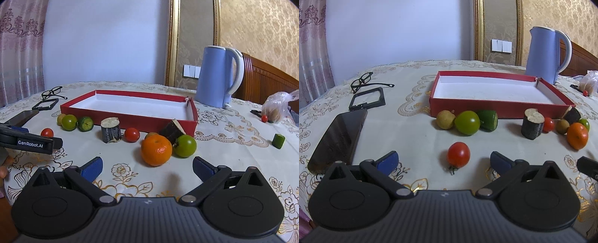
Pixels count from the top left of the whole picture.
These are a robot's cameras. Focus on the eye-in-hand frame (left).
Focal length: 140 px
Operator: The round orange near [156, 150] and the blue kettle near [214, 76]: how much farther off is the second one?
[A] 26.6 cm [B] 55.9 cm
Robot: A
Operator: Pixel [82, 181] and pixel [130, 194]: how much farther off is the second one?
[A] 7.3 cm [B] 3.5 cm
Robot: A
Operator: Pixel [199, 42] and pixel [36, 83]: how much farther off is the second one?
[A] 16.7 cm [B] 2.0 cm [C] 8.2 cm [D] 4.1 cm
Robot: A
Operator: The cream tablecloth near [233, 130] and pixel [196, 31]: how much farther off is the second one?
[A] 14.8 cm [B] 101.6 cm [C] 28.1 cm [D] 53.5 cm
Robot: D
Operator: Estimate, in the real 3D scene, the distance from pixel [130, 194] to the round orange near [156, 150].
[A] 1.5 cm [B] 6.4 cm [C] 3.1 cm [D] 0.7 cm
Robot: B
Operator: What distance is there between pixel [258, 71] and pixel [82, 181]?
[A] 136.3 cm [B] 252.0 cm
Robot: A
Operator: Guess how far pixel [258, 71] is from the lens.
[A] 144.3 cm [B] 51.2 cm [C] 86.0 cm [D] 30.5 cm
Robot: C
